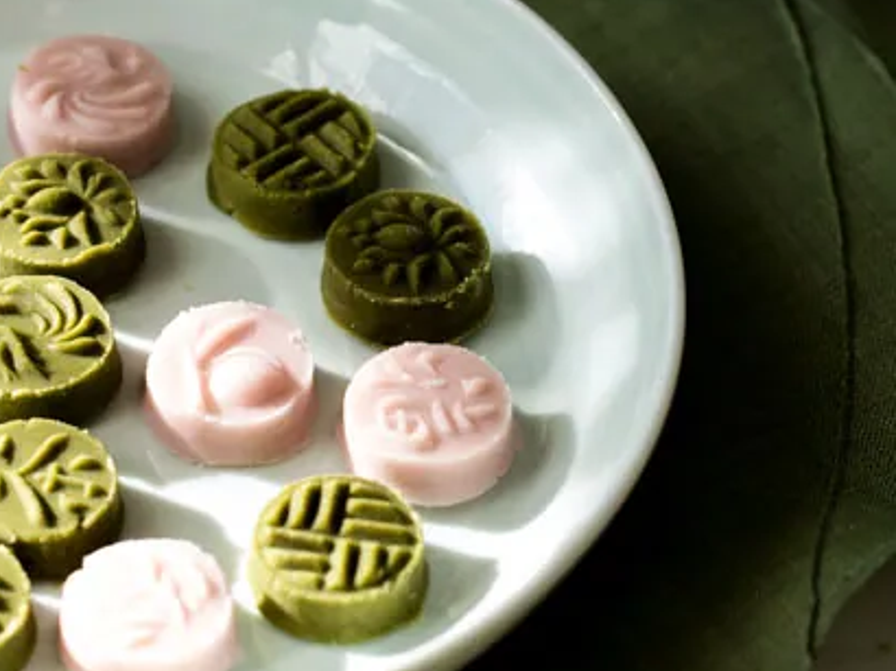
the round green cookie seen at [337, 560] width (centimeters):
3.0
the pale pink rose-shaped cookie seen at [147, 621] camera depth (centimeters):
67.7
